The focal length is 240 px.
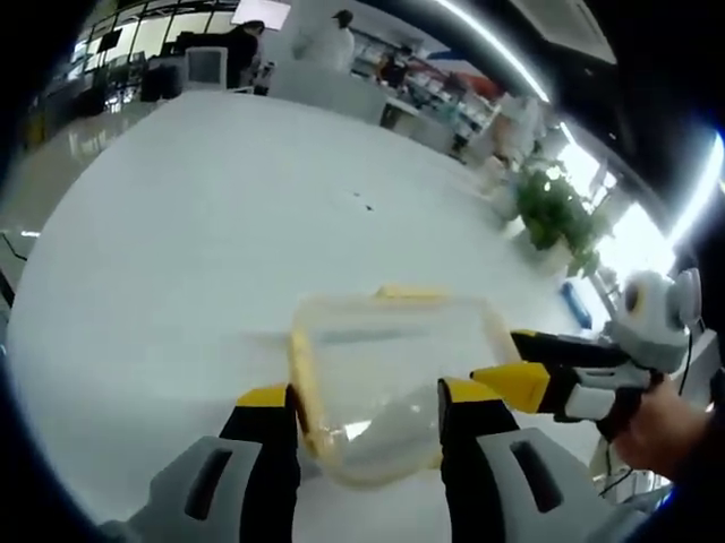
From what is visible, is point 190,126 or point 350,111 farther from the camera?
point 350,111

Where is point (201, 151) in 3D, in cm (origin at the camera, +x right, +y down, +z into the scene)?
(-27.0, -19.2, 27.8)

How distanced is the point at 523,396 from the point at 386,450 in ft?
0.32

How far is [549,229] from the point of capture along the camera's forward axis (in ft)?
1.67

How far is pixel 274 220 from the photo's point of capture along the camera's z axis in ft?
0.83

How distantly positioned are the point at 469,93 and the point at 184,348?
200.50 inches

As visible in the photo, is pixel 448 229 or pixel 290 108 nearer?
pixel 448 229

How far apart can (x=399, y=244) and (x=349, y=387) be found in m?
0.22

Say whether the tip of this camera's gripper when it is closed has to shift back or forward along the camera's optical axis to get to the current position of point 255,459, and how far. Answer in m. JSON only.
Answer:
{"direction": "back", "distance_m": 0.076}

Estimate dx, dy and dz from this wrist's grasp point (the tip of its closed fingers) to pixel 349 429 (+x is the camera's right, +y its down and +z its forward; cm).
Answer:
(-1.0, 5.2, 0.6)

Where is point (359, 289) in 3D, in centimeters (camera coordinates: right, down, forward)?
(-1.0, 1.9, 24.4)

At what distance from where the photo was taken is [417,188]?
50.2cm

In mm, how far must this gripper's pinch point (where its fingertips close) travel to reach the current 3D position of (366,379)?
41

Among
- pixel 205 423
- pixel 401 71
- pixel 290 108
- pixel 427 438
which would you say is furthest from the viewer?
pixel 401 71

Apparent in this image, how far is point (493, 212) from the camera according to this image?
0.71 m

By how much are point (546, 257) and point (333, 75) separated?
2.962 ft

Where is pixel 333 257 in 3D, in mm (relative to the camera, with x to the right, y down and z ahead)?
(-39, -14, 257)

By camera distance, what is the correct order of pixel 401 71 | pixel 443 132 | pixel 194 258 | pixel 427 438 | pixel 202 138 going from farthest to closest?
pixel 401 71
pixel 443 132
pixel 202 138
pixel 194 258
pixel 427 438

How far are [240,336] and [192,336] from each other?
0.134 ft

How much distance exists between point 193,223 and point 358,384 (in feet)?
0.73

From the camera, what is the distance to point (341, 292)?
0.23 meters

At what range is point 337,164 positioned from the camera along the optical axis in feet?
1.35

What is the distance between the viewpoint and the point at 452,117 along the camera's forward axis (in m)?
3.33

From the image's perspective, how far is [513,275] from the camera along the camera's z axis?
1.481ft

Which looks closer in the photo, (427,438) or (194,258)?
(427,438)

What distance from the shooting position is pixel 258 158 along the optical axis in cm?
32.2

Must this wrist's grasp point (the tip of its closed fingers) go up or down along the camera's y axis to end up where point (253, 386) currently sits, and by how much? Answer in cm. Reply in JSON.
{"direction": "down", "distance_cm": 3.1}
